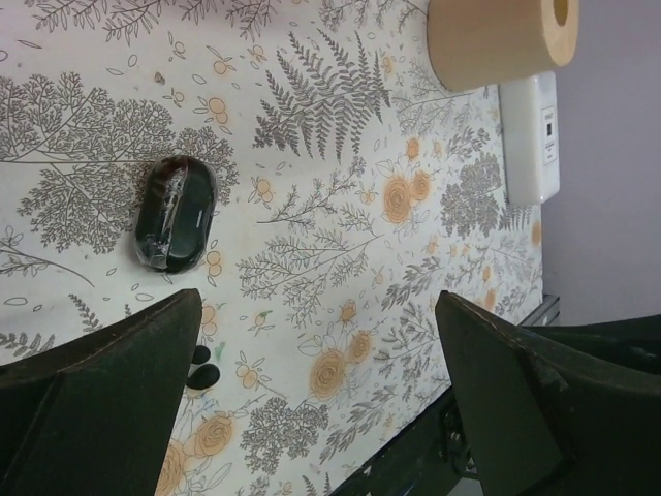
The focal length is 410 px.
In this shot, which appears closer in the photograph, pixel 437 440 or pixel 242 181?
pixel 242 181

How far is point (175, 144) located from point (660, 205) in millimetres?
659

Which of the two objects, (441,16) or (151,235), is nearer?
(151,235)

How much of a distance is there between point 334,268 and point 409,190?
0.124 metres

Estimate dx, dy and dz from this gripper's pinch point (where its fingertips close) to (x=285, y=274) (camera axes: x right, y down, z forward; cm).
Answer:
(-2.6, -0.1, 15.2)

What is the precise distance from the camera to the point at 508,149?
1.737 feet

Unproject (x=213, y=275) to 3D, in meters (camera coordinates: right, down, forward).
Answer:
(-0.070, 0.015, 0.260)

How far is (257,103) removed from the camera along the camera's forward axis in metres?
0.274

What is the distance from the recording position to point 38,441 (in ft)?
0.211

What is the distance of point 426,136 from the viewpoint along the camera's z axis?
0.411 metres

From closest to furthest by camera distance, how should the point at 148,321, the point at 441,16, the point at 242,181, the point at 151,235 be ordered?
the point at 148,321 < the point at 151,235 < the point at 242,181 < the point at 441,16

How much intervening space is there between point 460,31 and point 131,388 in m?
0.408

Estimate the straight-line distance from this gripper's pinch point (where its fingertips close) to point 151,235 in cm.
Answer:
11.1

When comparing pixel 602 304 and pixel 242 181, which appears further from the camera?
pixel 602 304

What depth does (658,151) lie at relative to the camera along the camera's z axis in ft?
1.821

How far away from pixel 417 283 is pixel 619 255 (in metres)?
0.420

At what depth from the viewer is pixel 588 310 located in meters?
0.685

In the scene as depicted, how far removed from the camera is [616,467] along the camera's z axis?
0.062 metres

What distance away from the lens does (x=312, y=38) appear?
0.302 meters

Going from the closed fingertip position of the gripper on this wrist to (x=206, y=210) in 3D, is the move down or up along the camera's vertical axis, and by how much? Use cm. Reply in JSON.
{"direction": "up", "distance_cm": 4.1}

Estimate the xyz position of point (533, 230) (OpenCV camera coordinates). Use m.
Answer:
(0.329, -0.032, 0.627)

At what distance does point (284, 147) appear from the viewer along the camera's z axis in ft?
0.958

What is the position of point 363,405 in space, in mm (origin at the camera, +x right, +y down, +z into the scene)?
(38, 142, 373)

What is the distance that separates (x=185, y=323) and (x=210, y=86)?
174mm

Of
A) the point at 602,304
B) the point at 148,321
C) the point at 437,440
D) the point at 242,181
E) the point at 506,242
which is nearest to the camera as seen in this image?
the point at 148,321

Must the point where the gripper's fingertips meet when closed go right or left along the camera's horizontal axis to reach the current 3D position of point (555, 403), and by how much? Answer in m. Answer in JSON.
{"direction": "right", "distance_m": 0.044}

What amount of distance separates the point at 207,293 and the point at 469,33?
0.330 m
